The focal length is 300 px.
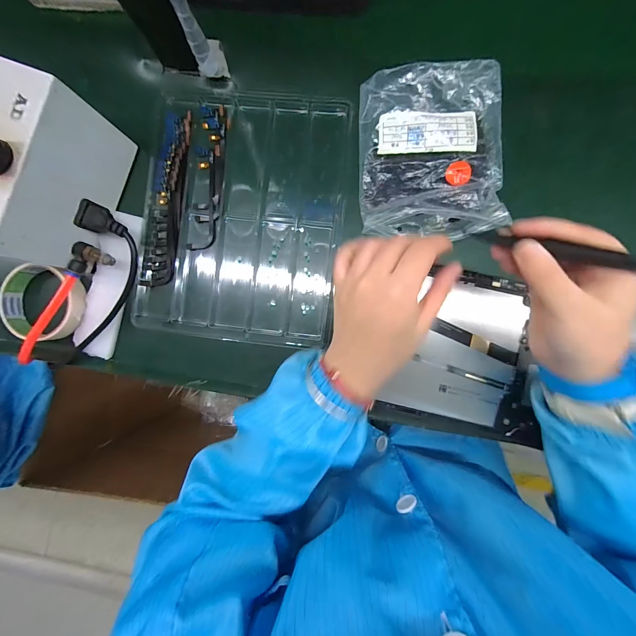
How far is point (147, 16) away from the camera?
0.871 feet

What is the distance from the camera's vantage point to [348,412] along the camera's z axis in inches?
9.22

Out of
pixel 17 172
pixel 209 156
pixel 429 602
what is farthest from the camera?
pixel 209 156

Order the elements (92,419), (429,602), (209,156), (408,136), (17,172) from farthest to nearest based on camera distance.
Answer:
1. (92,419)
2. (209,156)
3. (408,136)
4. (17,172)
5. (429,602)

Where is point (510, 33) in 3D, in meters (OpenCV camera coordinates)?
(0.200, -0.295, 0.308)

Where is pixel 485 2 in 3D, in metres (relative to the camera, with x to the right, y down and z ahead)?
(0.171, -0.322, 0.303)

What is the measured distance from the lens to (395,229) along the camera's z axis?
321mm

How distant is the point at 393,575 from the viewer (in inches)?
7.30

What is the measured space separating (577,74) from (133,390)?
997 mm

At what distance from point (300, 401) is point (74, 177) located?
29.1 cm

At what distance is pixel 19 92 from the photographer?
236 millimetres

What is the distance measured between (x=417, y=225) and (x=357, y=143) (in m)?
0.107

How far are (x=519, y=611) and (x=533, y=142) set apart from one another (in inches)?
16.13

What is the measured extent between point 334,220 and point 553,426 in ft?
0.873

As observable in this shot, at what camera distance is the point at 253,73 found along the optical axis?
33.0 centimetres

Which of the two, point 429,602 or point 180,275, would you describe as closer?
point 429,602

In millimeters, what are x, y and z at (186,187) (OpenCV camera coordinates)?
(-143, -142, 331)

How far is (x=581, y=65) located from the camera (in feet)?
0.987

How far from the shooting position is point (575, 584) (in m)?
0.182

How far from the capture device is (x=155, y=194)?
1.098 feet

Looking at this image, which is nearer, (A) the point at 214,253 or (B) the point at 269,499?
(B) the point at 269,499

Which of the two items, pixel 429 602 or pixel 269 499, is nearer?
pixel 429 602

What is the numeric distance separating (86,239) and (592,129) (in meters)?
0.541
